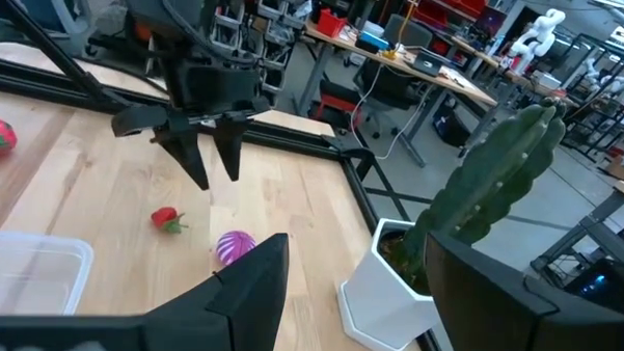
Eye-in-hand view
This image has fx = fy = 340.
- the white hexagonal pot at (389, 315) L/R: Right.
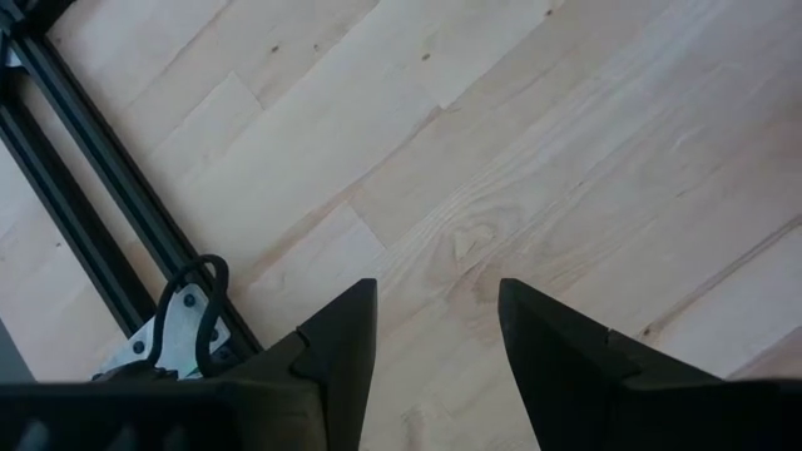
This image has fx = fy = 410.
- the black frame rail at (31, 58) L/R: Left.
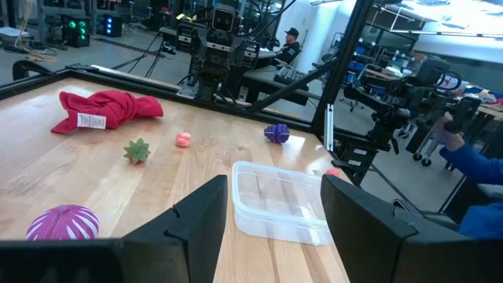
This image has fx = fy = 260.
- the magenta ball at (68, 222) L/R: Left.
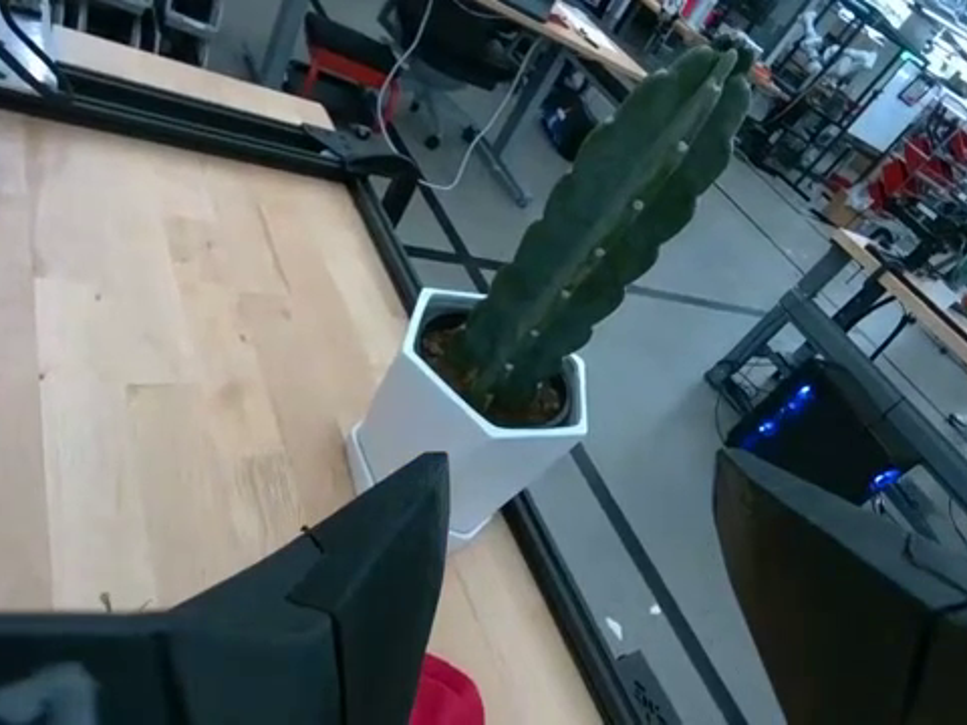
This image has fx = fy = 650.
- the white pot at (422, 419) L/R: Left.
